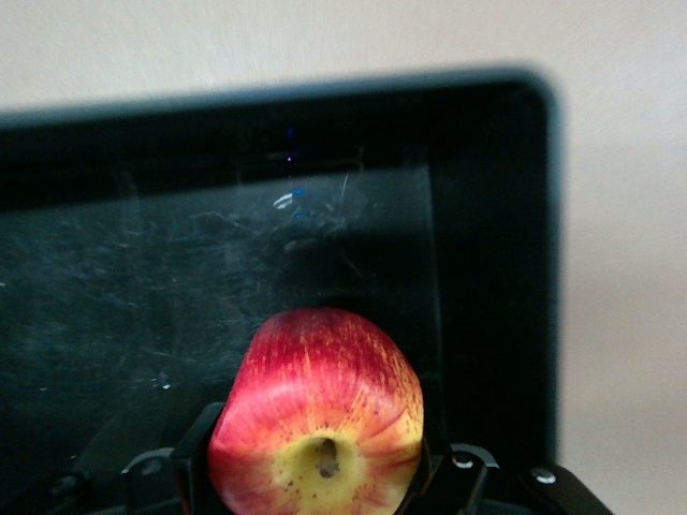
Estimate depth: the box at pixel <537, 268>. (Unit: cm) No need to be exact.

15

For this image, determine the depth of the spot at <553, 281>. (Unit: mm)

146

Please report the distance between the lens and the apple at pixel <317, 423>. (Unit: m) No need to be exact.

0.12

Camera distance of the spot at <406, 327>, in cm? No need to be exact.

23

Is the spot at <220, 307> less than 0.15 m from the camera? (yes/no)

No.

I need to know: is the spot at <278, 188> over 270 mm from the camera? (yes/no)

No.

